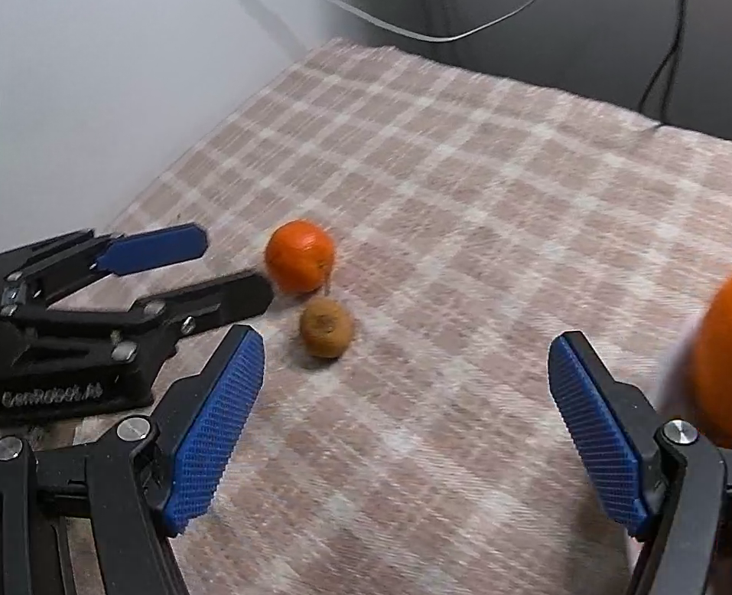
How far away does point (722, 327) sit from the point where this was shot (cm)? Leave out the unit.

11.3

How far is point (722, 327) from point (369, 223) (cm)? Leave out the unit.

19.7

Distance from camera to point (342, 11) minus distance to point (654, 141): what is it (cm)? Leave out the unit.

18.5

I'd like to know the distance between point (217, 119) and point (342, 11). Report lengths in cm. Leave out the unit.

17.6

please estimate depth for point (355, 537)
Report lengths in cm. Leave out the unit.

17.6

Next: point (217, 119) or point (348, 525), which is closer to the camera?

point (348, 525)

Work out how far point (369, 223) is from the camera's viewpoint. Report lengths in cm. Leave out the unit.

27.1

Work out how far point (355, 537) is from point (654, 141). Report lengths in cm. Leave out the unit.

26.9

